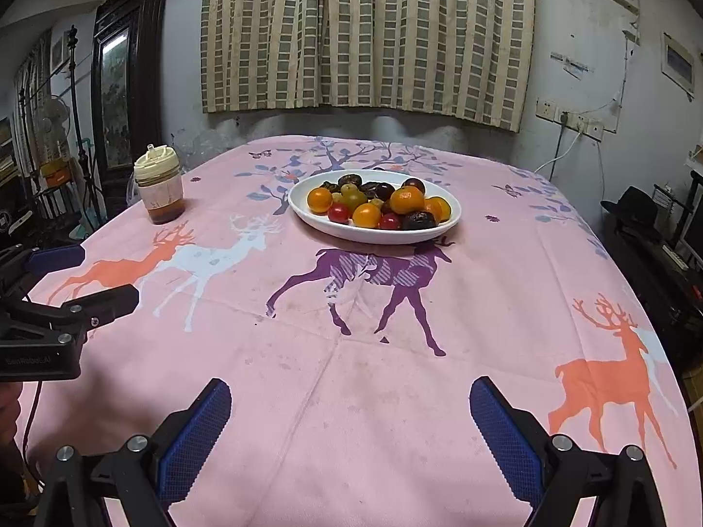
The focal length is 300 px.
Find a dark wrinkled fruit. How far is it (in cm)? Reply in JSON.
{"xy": [415, 221], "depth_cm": 33.7}
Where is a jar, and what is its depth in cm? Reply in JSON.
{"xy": [156, 171], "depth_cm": 36.9}
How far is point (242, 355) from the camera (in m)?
0.237
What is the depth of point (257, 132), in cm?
123.1
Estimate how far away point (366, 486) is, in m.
0.157
